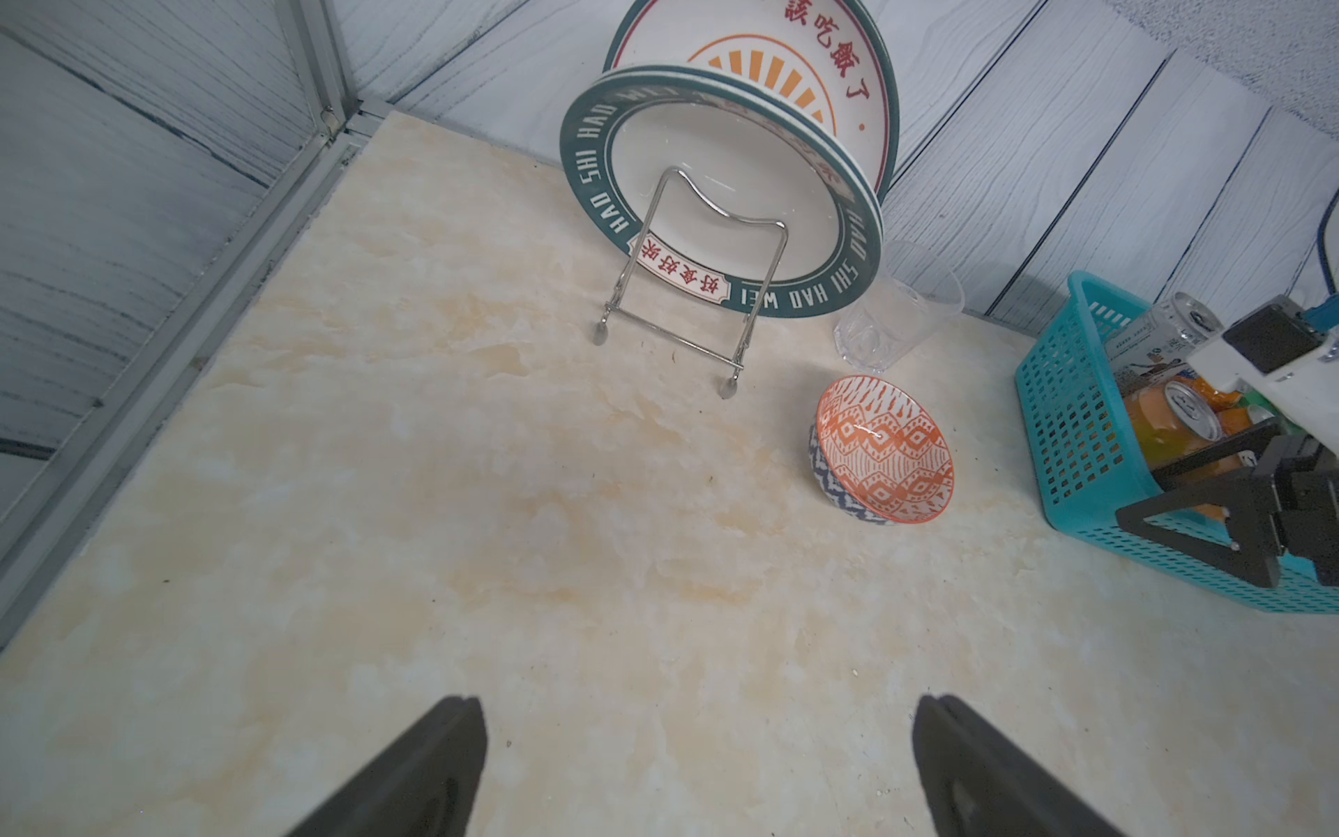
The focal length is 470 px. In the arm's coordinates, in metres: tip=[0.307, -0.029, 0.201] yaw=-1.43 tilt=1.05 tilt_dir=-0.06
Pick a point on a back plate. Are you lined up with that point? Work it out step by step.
Back plate: at (768, 37)
Going straight down, the gripper lands at: (570, 733)
Gap right in the image ≈ 0.054 m
Gap up in the image ≈ 0.328 m
Image right, in the arm's axes = (cos(yaw), sin(yaw)) = (cos(-1.43), sin(-1.43)) = (0.140, -0.990)
Image up, in the arm's axes = (-sin(yaw), cos(yaw)) = (0.990, 0.140)
Move = gap right × image right + gap up × image up = 0.054 × (0.140, -0.990) + 0.328 × (0.990, 0.140) = (0.332, -0.008) m
Goal = tip + move = (0.307, -0.029) + (0.332, -0.008) = (0.639, -0.037) m
Distance to move = √(0.332² + (-0.008)²) = 0.332 m
Lined up (within 0.02 m)? 0.332 ≥ 0.02, so no
